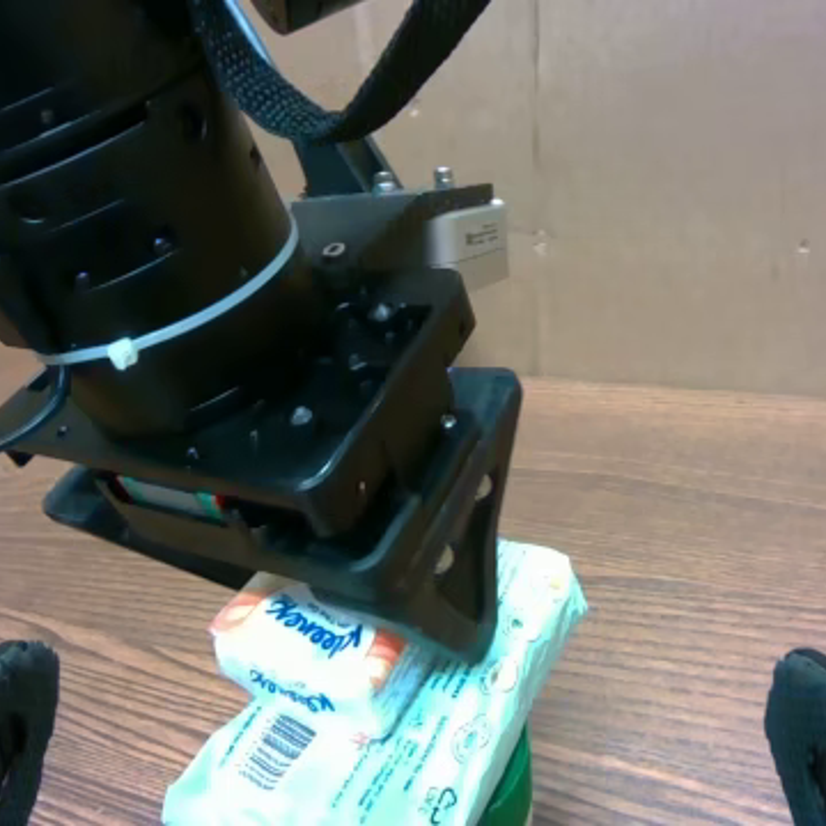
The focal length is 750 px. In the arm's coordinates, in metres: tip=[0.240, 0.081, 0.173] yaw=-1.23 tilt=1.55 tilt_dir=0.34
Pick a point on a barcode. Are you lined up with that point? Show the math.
Barcode: at (287, 737)
Where the gripper would land if lowered vertically: below the picture
Error right in the picture ≈ -0.035 m
Error up in the picture ≈ 0.053 m
Picture right, in the arm's axes = (cos(yaw), sin(yaw)) = (cos(-1.23), sin(-1.23)) = (0.334, -0.942)
Picture up, in the arm's axes = (-sin(yaw), cos(yaw)) = (0.942, 0.334)
Move = error right × picture right + error up × picture up = -0.035 × (0.334, -0.942) + 0.053 × (0.942, 0.334) = (0.038, 0.051) m
Goal = tip + move = (0.240, 0.081) + (0.038, 0.051) = (0.278, 0.132) m
Distance to move = √(0.038² + 0.051²) = 0.064 m
Lined up (within 0.02 m)? 0.064 ≥ 0.02, so no
